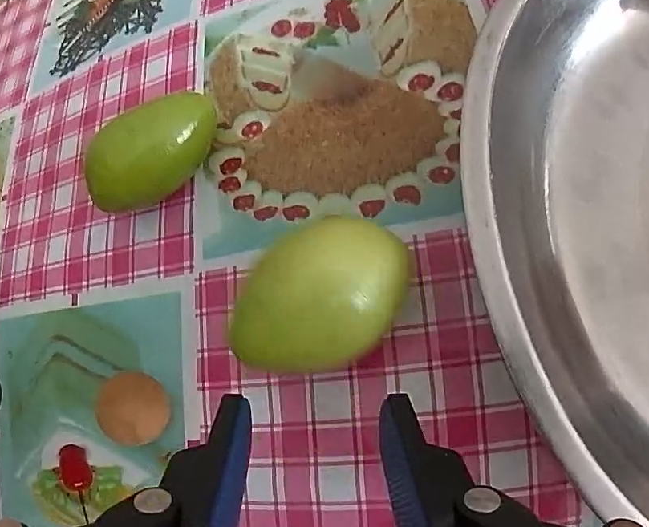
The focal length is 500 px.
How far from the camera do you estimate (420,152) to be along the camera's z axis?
0.528 feet

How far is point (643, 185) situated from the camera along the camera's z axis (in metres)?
0.135

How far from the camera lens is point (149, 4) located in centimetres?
22.7

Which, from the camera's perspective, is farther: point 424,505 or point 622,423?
point 622,423

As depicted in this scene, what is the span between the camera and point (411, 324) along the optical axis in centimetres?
14.8

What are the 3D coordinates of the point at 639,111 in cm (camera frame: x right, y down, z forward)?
(11.0, -5.4, 14.0)

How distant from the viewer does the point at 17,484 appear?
17.8 cm

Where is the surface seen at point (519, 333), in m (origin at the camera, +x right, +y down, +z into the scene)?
(0.045, 0.016, 0.107)

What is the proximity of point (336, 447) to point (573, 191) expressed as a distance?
0.360 feet

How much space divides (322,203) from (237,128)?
5.1cm

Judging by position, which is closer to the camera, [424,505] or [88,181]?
[424,505]

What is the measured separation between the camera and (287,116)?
0.593ft

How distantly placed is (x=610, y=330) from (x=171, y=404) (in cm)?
14.9

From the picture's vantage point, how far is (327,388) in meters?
0.151

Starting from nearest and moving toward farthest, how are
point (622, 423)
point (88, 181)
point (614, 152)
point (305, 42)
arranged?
point (622, 423), point (614, 152), point (88, 181), point (305, 42)

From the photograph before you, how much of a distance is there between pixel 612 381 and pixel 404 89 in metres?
0.120

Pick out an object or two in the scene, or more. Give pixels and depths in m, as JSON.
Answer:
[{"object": "metal plate", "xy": [481, 182], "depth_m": 0.119}]

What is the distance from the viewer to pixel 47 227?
0.681 ft
